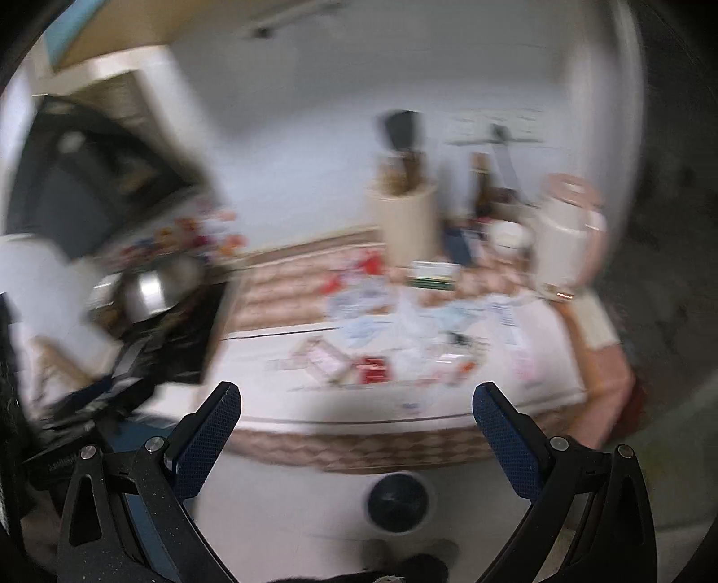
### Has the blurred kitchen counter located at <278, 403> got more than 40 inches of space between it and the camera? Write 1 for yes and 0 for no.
0

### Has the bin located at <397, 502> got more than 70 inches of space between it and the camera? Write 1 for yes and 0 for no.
0

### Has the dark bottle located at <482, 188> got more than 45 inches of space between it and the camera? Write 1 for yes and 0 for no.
0

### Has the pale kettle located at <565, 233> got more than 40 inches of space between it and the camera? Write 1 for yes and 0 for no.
0

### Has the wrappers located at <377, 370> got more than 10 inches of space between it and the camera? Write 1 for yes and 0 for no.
1

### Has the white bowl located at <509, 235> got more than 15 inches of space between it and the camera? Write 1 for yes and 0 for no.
1

